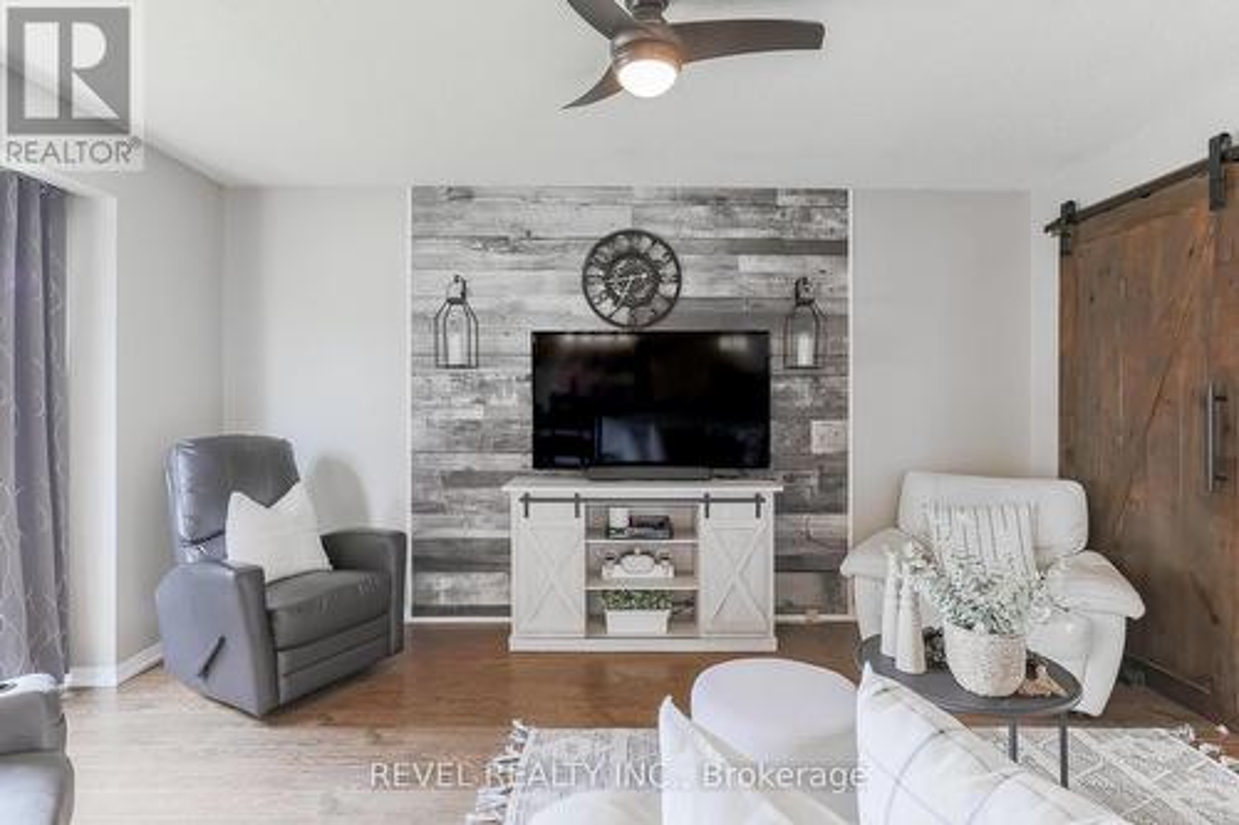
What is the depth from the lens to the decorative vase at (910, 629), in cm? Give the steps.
Opposite edges: (910, 574), (910, 674)
Physical span parallel to the image plane ≈ 29.5 cm
Apparent span = 674 - 574 = 100 px
Focal length ≈ 660 px
Distance from the camera = focal length × physical span / apparent span = 660 × 29.5 / 100 = 194.7 cm
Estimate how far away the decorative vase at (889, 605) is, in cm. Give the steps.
Opposite edges: (894, 550), (887, 657)
Physical span parallel to the image plane ≈ 33.3 cm
Apparent span = √((894 - 887)² + (657 - 550)²) = 107 px
Distance from the camera = focal length × physical span / apparent span = 660 × 33.3 / 107 = 205.4 cm
